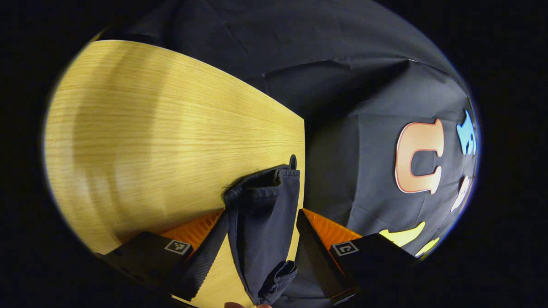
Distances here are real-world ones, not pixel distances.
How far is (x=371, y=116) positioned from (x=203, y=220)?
52.9 centimetres

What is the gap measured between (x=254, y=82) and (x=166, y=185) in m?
0.620

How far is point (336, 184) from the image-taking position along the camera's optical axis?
17.84 inches

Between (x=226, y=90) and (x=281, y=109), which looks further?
(x=281, y=109)

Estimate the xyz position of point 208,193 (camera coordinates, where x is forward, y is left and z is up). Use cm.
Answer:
(12.4, 6.1, -4.3)

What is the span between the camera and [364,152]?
0.412m

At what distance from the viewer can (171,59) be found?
0.073m

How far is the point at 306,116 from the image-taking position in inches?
20.31

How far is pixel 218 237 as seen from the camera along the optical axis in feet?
0.333

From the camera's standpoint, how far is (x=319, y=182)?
484 mm

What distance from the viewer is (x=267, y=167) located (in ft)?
0.770

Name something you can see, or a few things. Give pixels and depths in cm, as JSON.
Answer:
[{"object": "wooden table", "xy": [158, 136], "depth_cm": 8.0}]

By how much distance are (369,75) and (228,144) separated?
558 millimetres

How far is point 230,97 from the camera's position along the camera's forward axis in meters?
0.149

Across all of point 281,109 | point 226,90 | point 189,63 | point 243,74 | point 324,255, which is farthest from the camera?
point 243,74

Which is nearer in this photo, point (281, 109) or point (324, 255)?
point (324, 255)

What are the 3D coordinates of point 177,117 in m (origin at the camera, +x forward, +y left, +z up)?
(0.093, 0.076, 0.033)

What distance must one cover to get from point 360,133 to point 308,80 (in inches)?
11.34
